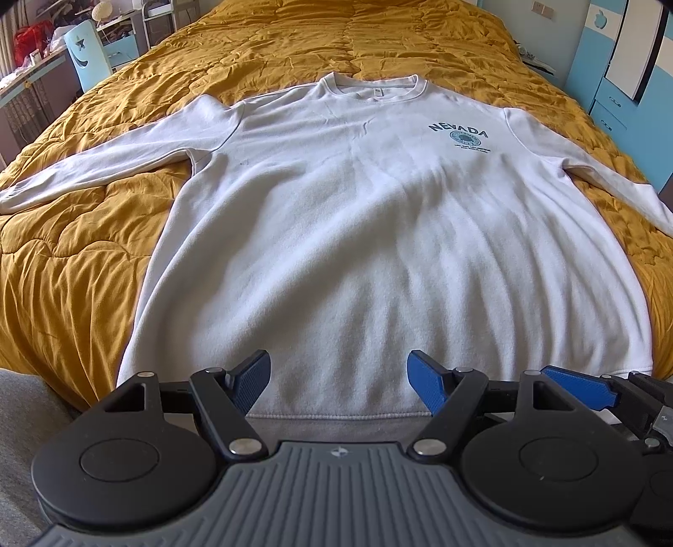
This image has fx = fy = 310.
The distance between the lens and the white sweatshirt at (358, 219) is 23.5 centimetres.
The vector from the white sweatshirt at (358, 219) to the mustard quilted bedspread at (84, 261) has a length of 24.6 centimetres.
The distance from point (316, 290) to point (311, 258) is 2.3 centimetres.
Measured from the camera, the mustard quilted bedspread at (84, 261) is 21.5 centimetres away.
From point (171, 156) to point (181, 262) it is 20.1 centimetres.
The camera sees point (171, 156) at a depth of 31.8 centimetres.
Between point (123, 99) and point (181, 262), the one that comes first in depth is point (181, 262).
The depth of point (372, 266) is 21.6 centimetres.
